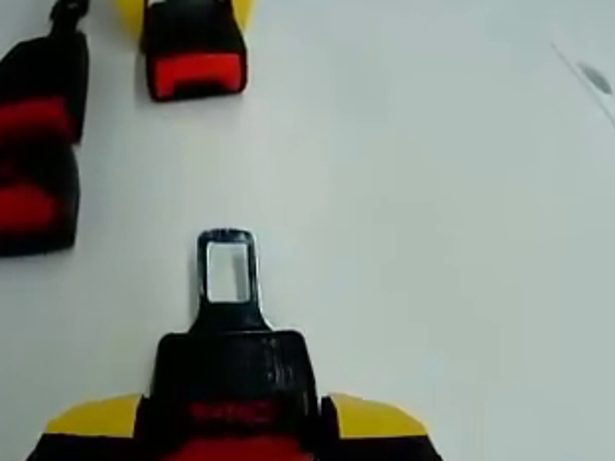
The camera is separated from pixel 259,117 by 21.7 cm.
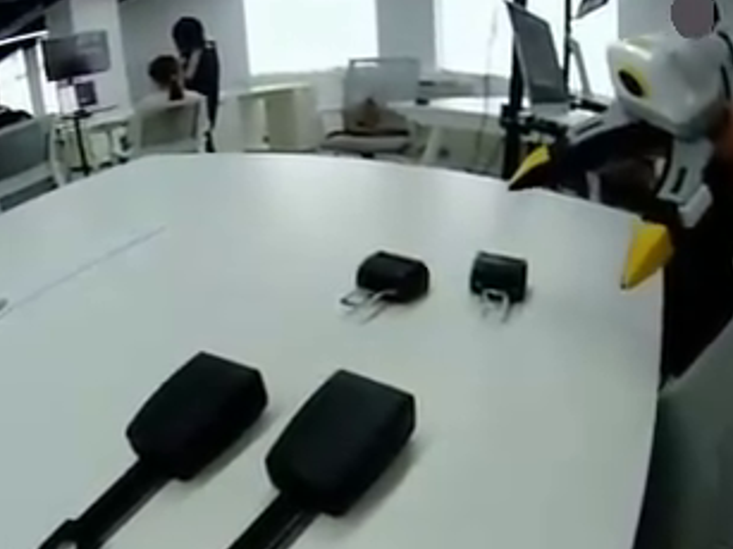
The camera is separated from pixel 144,20 by 495.6 cm.
